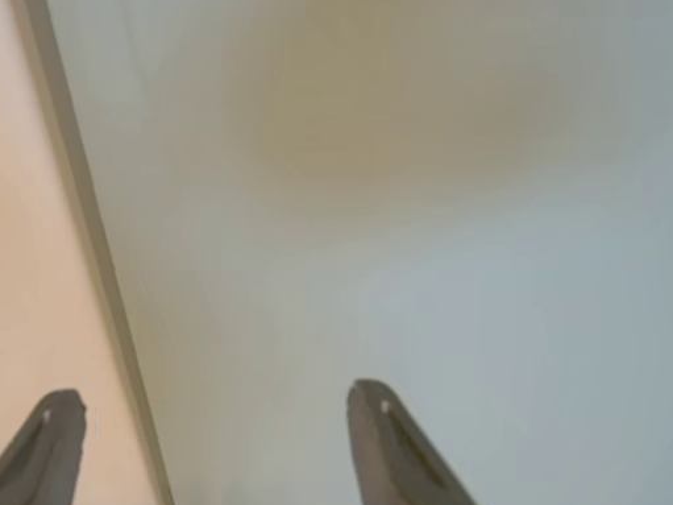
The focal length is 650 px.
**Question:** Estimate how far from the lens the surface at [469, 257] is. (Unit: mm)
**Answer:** Somewhere near 276 mm.

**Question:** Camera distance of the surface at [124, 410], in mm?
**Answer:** The depth is 323 mm.

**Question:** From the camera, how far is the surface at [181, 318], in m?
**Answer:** It's roughly 0.289 m from the lens.

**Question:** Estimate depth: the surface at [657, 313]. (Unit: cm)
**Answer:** Approximately 29.4 cm.

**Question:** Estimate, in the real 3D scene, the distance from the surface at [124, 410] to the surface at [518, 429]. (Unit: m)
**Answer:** About 0.200 m, straight-line.

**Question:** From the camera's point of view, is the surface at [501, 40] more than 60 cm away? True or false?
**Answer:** False

